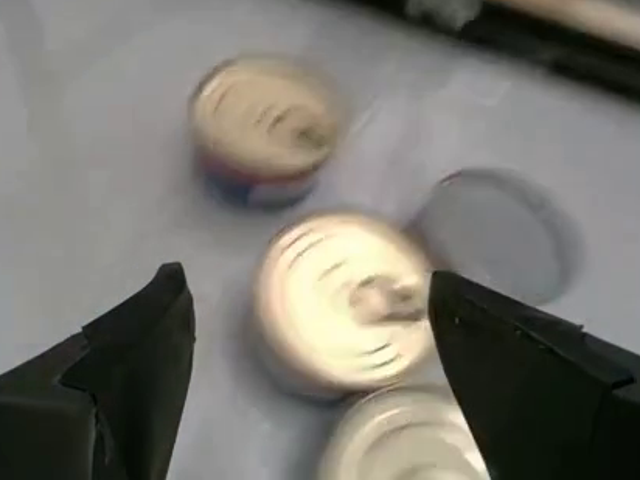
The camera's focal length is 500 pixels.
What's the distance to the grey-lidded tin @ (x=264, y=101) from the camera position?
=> 0.286 metres
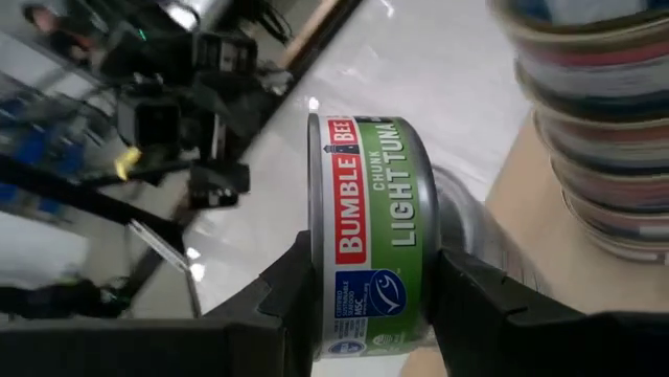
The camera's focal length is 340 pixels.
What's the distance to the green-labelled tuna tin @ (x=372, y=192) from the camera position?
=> 0.092 metres
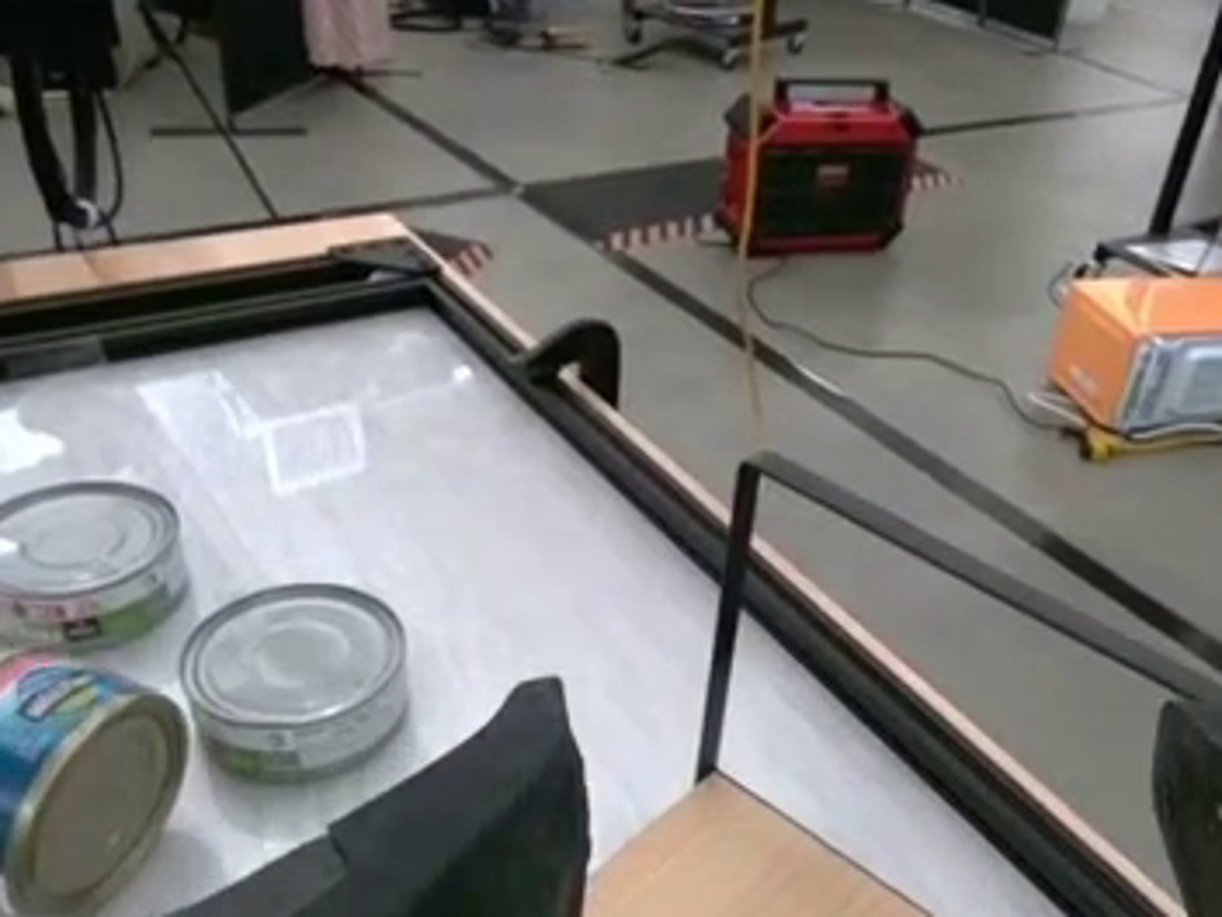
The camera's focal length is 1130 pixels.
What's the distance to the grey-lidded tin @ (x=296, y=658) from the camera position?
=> 0.449 metres
